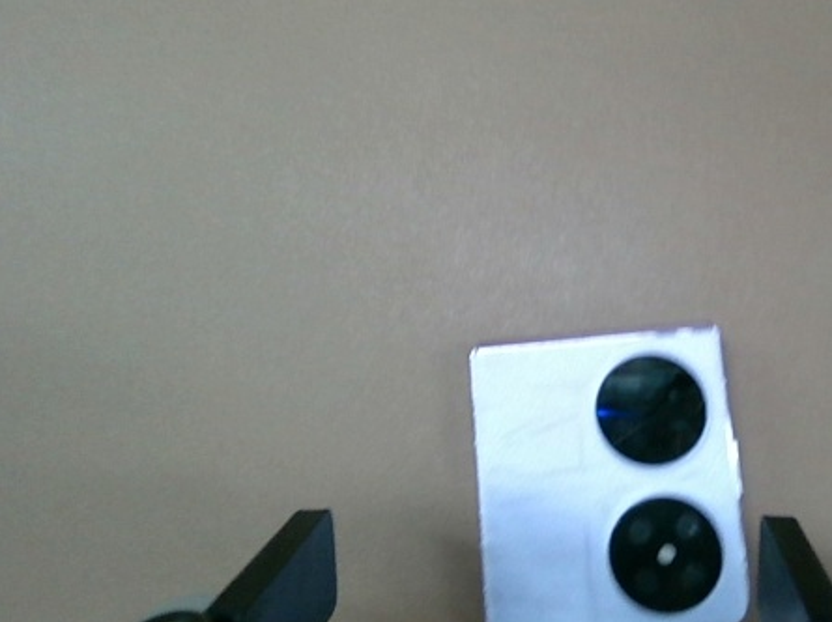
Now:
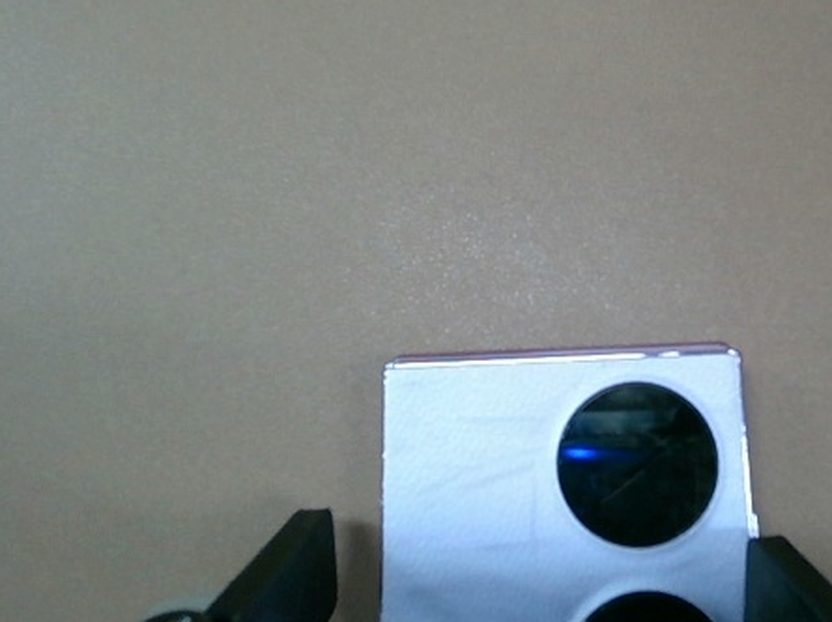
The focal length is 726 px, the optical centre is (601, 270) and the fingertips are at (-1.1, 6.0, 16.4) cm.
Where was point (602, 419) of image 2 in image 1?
[625, 380]
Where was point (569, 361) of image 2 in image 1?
[598, 342]
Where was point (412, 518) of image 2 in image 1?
[498, 454]
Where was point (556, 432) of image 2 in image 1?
[593, 391]
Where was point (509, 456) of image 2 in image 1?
[562, 409]
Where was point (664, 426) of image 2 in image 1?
[668, 384]
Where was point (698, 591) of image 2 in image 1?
[696, 494]
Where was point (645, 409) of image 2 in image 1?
[655, 372]
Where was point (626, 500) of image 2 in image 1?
[645, 434]
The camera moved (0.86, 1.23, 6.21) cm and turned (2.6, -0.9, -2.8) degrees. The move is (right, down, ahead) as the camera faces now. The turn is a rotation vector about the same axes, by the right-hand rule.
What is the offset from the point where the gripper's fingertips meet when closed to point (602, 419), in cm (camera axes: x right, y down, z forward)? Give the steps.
In image 1: (625, 380)
Lens distortion: small
With the camera's turn undone = (625, 380) rotated by (-2.6, 0.9, 2.8) degrees = (630, 415)
Disparity in x = 630 - 602 = 28 px
Pixels from centre = 630 - 601 = 29 px
Depth = (focal length · move right - pixels from centre · move ahead) / disparity = (726 · 0.86 - 29 · 6.21) / 28 = (624.36 - 180.09) / 28 = 444.27 / 28 = 15.9 cm
Right of the camera = (x - centre x) · depth / focal length = (602 - 601) · 15.9 / 726 = 0.0 cm
Down from the camera = (y - centre y) · depth / focal length = (419 - 270) · 15.9 / 726 = 3.3 cm
From the fingertips = (right, down, depth) - fingertips = (0.0, 3.3, 15.9) - (-1.1, 6.0, 16.4) = (1.1, -2.7, -0.5) cm
If I closed now, would that point be between the fingertips? no
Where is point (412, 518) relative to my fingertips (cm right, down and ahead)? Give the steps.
In image 1: (498, 454)
Lens distortion: small
With the camera's turn undone = (498, 454) rotated by (-2.6, 0.9, 2.8) degrees = (499, 484)
Disparity in x = 499 - 412 = 87 px
Pixels from centre = 499 - 601 = -102 px
Depth = (focal length · move right - pixels from centre · move ahead) / disparity = (726 · 0.86 - (-102) · 6.21) / 87 = (624.36 - (-633.42)) / 87 = 1257.78 / 87 = 14.5 cm
Right of the camera = (x - centre x) · depth / focal length = (412 - 601) · 14.5 / 726 = -3.8 cm
Down from the camera = (y - centre y) · depth / focal length = (518 - 270) · 14.5 / 726 = 5.0 cm
From the fingertips = (right, down, depth) - fingertips = (-3.8, 5.0, 14.5) - (-1.1, 6.0, 16.4) = (-2.7, -1.0, -1.9) cm
If I closed now, would that point be between the fingertips? maybe
